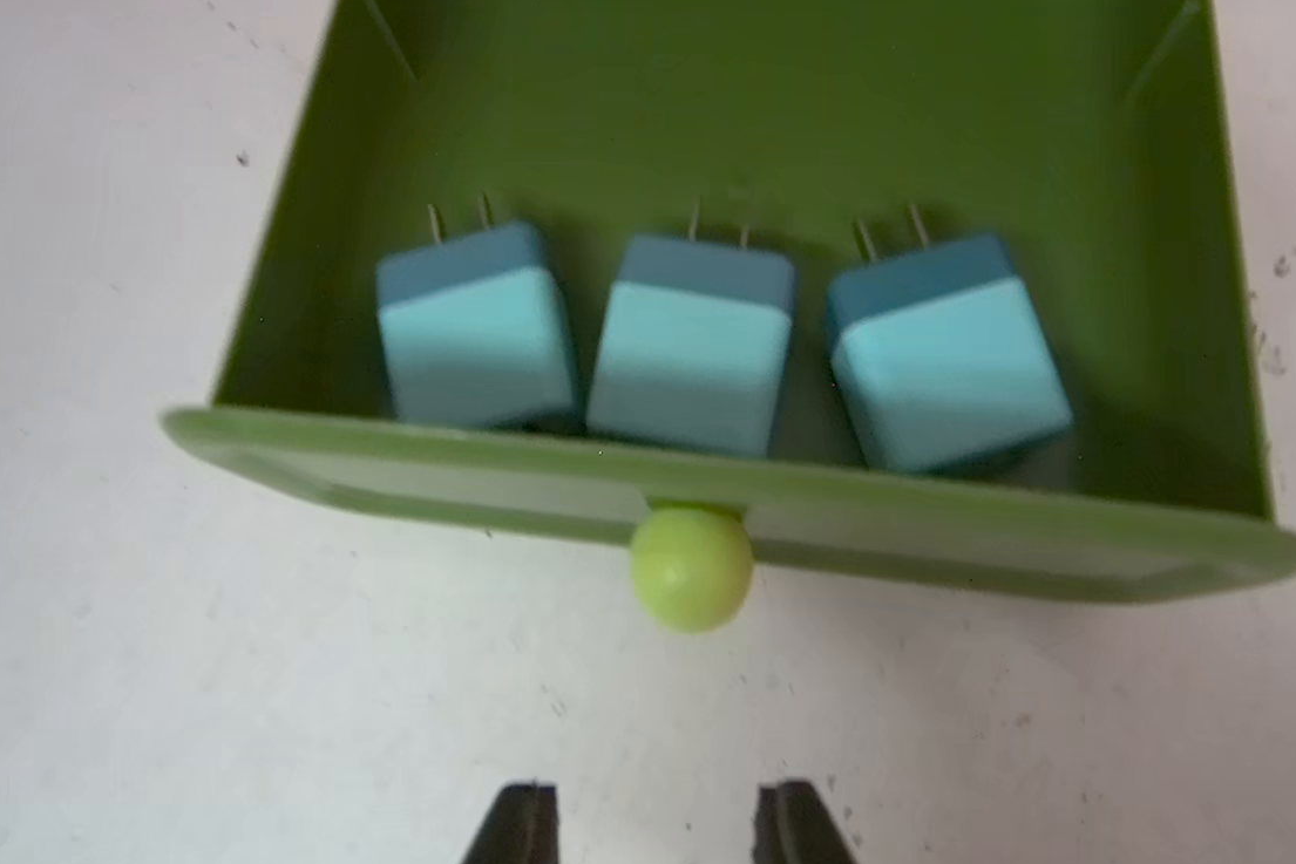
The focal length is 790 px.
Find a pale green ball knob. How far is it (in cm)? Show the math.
Location: (690, 550)
Edges: (631, 569), (752, 569)
Size in pixels = 752 - 631 = 121 px
True size ~ 2.2 cm
Distance from the camera = focal length * true size / size in pixels = 790 * 2.2 / 121 = 14.4 cm
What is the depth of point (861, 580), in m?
0.183
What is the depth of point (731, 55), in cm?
21.3
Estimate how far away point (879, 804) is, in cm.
16.8
